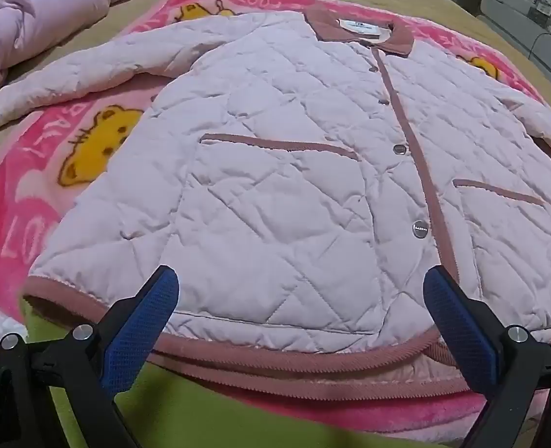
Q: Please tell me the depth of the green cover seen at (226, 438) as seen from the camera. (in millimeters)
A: around 138 mm
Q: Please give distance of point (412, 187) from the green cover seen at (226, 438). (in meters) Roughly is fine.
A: around 0.25 m
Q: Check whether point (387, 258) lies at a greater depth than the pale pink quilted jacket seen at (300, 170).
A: nope
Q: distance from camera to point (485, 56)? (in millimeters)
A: around 577 mm
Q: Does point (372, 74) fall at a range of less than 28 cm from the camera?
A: nope
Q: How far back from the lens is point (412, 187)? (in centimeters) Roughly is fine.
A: around 25 cm
